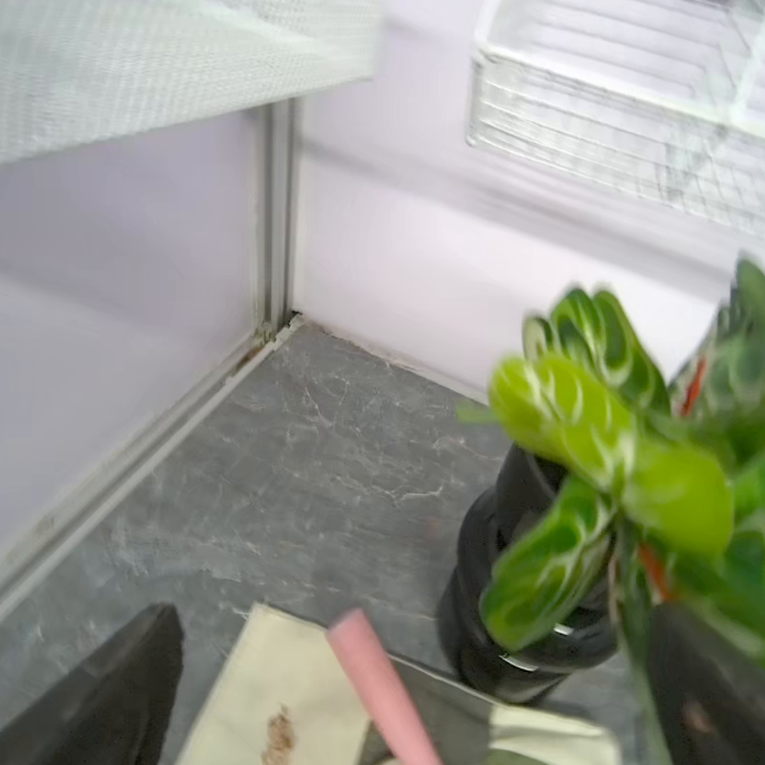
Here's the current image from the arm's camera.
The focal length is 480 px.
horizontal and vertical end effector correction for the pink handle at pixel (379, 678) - 1.3 cm to the left; 19.4 cm down.
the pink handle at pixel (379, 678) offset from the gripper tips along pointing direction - 10.9 cm.
